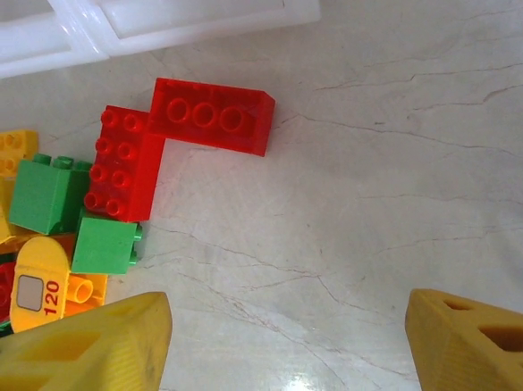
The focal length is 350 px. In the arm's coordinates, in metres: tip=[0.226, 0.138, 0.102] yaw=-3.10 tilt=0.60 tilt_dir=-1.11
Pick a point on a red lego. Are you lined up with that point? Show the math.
Red lego: pixel (209, 114)
Going straight down, the gripper lands at: (334, 258)
Gap right in the image ≈ -0.060 m
Gap up in the image ≈ 0.076 m
Image right, in the arm's axes = (cos(yaw), sin(yaw)) = (cos(-3.10), sin(-3.10)) = (-0.999, -0.042)
Image up, in the arm's axes = (-sin(yaw), cos(yaw)) = (0.042, -0.999)
Move = gap right × image right + gap up × image up = -0.060 × (-0.999, -0.042) + 0.076 × (0.042, -0.999) = (0.063, -0.073) m
Target = tip + move = (0.226, 0.138) + (0.063, -0.073) = (0.289, 0.065) m
Distance to move = √(0.063² + (-0.073)²) = 0.096 m
Lined up (within 0.02 m)? 0.096 ≥ 0.02, so no
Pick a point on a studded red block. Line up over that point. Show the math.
Studded red block: pixel (123, 172)
Going straight down, the gripper lands at: (334, 258)
Gap right in the image ≈ -0.112 m
Gap up in the image ≈ 0.048 m
Image right, in the arm's axes = (cos(yaw), sin(yaw)) = (cos(-3.10), sin(-3.10)) = (-0.999, -0.042)
Image up, in the arm's axes = (-sin(yaw), cos(yaw)) = (0.042, -0.999)
Move = gap right × image right + gap up × image up = -0.112 × (-0.999, -0.042) + 0.048 × (0.042, -0.999) = (0.114, -0.043) m
Target = tip + move = (0.226, 0.138) + (0.114, -0.043) = (0.340, 0.095) m
Distance to move = √(0.114² + (-0.043)²) = 0.122 m
Lined up already (within 0.02 m)? 0.122 ≥ 0.02, so no
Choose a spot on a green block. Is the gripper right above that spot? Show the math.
Green block: pixel (46, 205)
Going straight down, the gripper lands at: (334, 258)
Gap right in the image ≈ -0.157 m
Gap up in the image ≈ 0.030 m
Image right, in the arm's axes = (cos(yaw), sin(yaw)) = (cos(-3.10), sin(-3.10)) = (-0.999, -0.042)
Image up, in the arm's axes = (-sin(yaw), cos(yaw)) = (0.042, -0.999)
Move = gap right × image right + gap up × image up = -0.157 × (-0.999, -0.042) + 0.030 × (0.042, -0.999) = (0.158, -0.023) m
Target = tip + move = (0.226, 0.138) + (0.158, -0.023) = (0.384, 0.115) m
Distance to move = √(0.158² + (-0.023)²) = 0.160 m
Lined up (within 0.02 m)? 0.160 ≥ 0.02, so no
